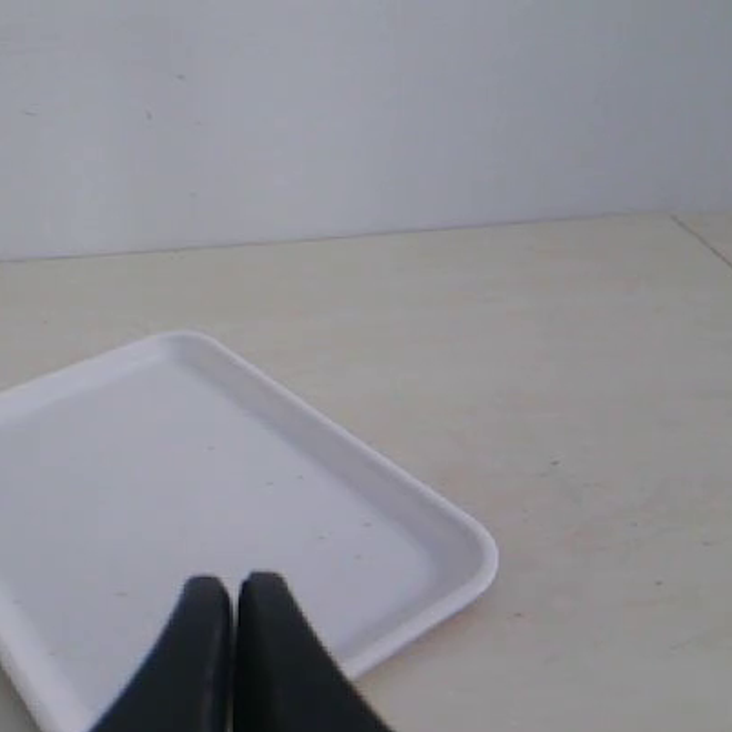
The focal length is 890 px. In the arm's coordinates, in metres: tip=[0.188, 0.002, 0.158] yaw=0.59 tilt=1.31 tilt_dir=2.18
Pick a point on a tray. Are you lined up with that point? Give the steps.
Tray: at (192, 512)
Going straight down, the gripper lands: below the image
Offset right in the image ≈ -0.033 m
Offset up in the image ≈ 0.230 m
Image right, in the arm's axes = (cos(yaw), sin(yaw)) = (cos(0.59), sin(0.59)) = (0.831, 0.556)
Image up, in the arm's axes = (-sin(yaw), cos(yaw)) = (-0.556, 0.831)
Move = offset right · image right + offset up · image up = -0.033 · (0.831, 0.556) + 0.230 · (-0.556, 0.831) = (-0.155, 0.173) m
Target = tip + move = (0.188, 0.002) + (-0.155, 0.173) = (0.033, 0.175) m
Distance to move = √((-0.155)² + 0.173²) = 0.232 m
Lined up (within 0.02 m)? 0.232 ≥ 0.02, so no
